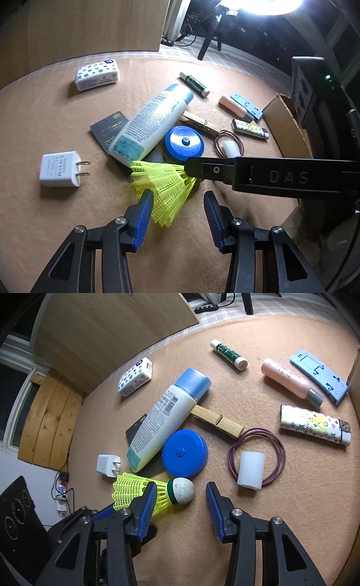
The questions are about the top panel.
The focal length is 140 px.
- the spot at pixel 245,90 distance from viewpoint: 32 cm
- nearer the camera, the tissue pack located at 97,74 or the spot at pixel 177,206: the spot at pixel 177,206
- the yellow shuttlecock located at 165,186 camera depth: 12 cm
